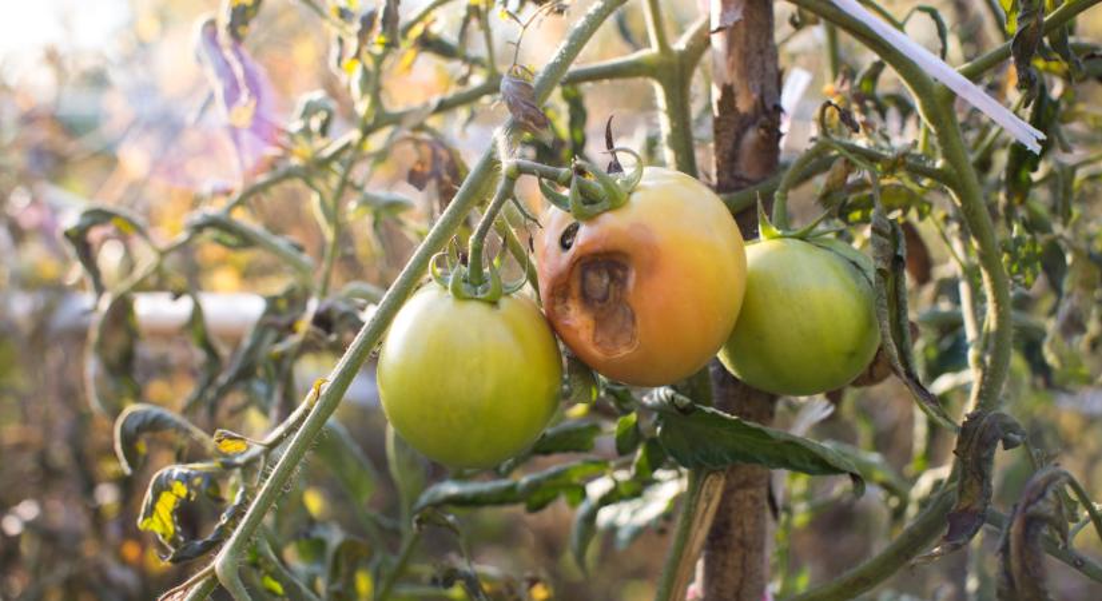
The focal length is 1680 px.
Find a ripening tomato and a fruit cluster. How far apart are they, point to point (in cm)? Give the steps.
Ripening tomato: pixel (645, 279), depth ≈ 54.2 cm
Fruit cluster: pixel (627, 319), depth ≈ 55.0 cm
Difference in the image plane ≈ 1.4 cm
Depth difference = 55.0 - 54.2 = 0.8 cm
Straight-line distance = √(difference in the image plane² + depth difference²) = √(1.4² + 0.8²) = 1.6 cm
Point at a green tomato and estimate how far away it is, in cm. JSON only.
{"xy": [469, 377], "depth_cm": 54.1}
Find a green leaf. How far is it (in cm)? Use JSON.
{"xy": [744, 445], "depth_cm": 62.0}
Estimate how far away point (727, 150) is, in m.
0.693
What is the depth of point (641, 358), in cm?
55.0
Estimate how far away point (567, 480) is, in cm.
76.8
